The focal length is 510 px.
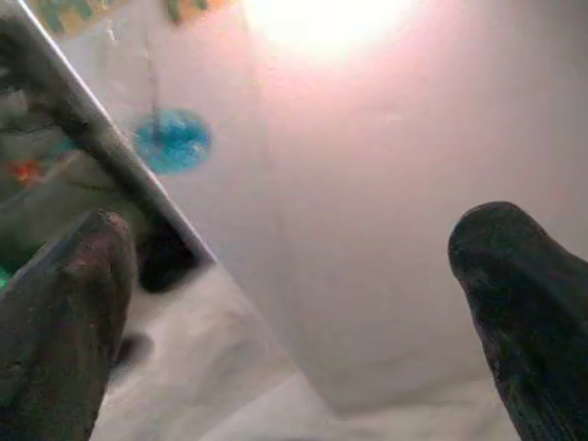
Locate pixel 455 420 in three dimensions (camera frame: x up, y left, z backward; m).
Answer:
(-0.341, -0.275, -0.881)

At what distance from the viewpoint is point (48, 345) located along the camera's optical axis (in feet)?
0.215

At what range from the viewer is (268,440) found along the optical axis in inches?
37.94

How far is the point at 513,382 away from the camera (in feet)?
0.268

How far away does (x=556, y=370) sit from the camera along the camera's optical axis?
0.071 metres

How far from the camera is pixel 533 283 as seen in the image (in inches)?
3.07

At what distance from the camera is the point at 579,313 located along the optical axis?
0.225 feet

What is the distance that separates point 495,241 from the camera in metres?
0.092

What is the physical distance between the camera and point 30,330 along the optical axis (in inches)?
2.55

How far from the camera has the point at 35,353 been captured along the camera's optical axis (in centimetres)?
6.4
